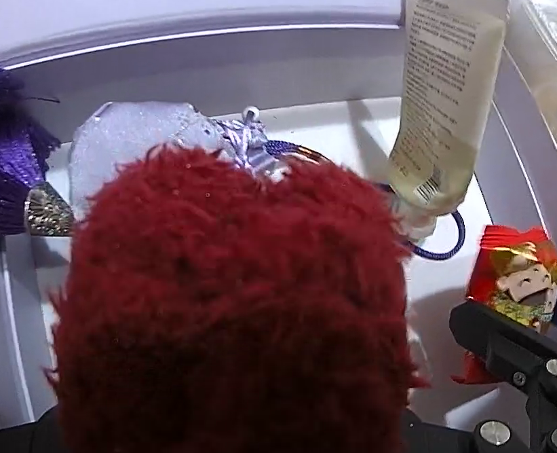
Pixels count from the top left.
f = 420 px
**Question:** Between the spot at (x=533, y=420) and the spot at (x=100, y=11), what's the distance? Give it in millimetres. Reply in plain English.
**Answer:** A string stretched from the spot at (x=533, y=420) to the spot at (x=100, y=11) would measure 174 mm.

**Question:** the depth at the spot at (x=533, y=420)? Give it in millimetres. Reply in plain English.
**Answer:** Relative to the camera, the spot at (x=533, y=420) sits at a depth of 93 mm.

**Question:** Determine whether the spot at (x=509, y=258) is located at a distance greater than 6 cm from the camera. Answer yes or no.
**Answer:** Yes

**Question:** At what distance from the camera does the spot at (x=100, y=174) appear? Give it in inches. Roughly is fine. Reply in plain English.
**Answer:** From the viewpoint of this photo, the spot at (x=100, y=174) is 4 in away.

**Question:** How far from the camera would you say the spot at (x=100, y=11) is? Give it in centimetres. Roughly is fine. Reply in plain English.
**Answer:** The spot at (x=100, y=11) has a depth from the camera of 10 cm.

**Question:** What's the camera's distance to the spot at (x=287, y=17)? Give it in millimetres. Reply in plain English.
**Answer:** Along the camera's viewing axis, the spot at (x=287, y=17) is 127 mm out.

